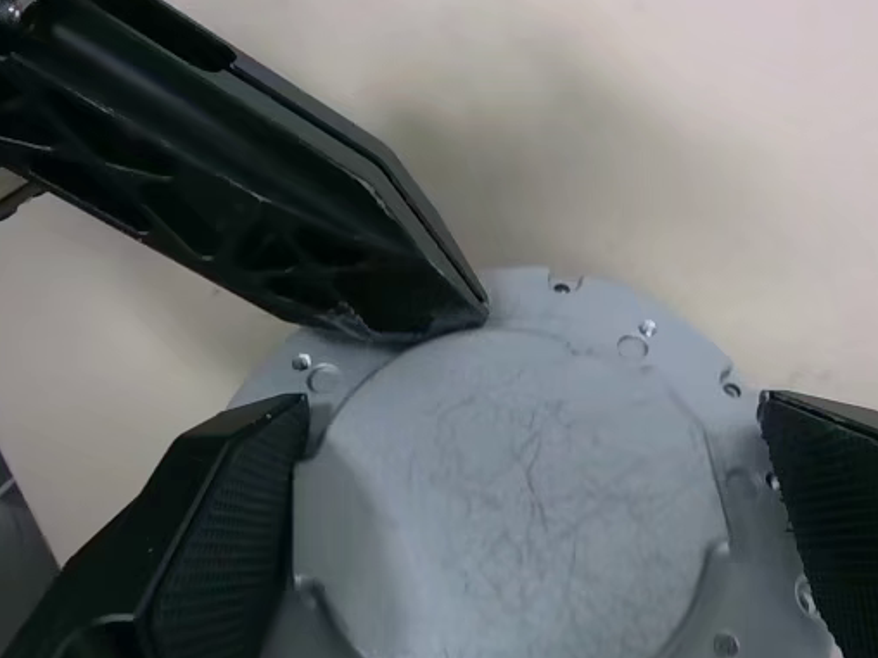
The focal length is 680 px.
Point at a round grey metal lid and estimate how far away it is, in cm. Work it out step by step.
Position in the image: (547, 562)
Endpoints: (294, 512), (783, 512)
Apparent span = 783 − 294 = 489 px
True span ≈ 6.6 cm
Depth = focal length × true span / apparent span = 680 × 6.6 / 489 = 9.2 cm
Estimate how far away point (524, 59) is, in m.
0.20
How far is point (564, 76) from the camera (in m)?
0.20
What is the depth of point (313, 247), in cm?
9.7
